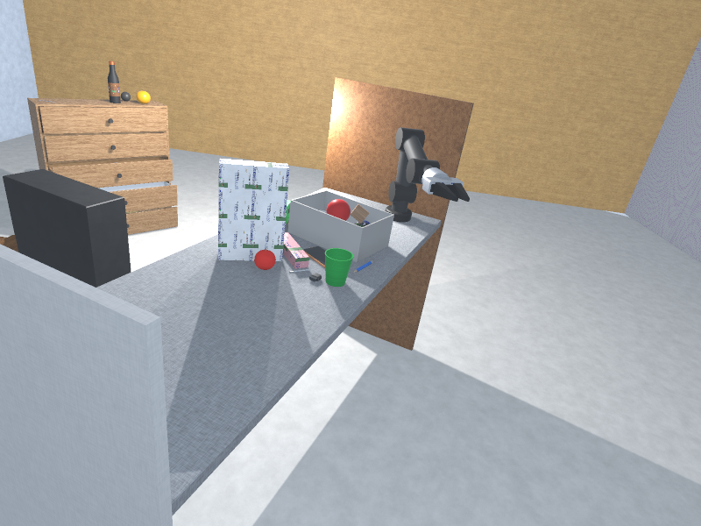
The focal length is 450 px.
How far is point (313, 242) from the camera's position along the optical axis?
1531 mm

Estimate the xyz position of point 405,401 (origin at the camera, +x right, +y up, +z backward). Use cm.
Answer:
(23.3, -58.7, -190.6)

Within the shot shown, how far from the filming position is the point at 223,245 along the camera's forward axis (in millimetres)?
1312

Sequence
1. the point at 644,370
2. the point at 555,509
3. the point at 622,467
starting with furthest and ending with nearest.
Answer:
1. the point at 644,370
2. the point at 622,467
3. the point at 555,509

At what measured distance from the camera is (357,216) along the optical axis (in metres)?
1.523

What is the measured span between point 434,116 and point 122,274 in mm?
1597

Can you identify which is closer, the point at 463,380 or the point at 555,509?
the point at 555,509

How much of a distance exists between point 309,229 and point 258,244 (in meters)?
0.238

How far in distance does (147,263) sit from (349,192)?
1356 millimetres

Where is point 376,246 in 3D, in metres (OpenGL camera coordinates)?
(0.088, 0.055, -1.522)

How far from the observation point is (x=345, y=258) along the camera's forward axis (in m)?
1.307

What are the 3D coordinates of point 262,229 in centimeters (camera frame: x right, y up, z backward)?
(-25.9, 9.9, -131.5)

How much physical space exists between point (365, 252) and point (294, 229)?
10.76 inches

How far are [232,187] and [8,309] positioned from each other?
0.710 meters

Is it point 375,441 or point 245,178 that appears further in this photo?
point 375,441

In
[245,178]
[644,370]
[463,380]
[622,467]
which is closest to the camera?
[245,178]

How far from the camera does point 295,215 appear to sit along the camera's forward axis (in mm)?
1540

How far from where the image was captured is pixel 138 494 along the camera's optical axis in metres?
0.620

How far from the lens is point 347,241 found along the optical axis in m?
1.444

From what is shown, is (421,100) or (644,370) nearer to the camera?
(421,100)

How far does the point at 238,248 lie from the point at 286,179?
0.253 meters

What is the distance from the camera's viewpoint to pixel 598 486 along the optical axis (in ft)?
5.409

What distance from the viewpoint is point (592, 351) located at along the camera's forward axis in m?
2.450
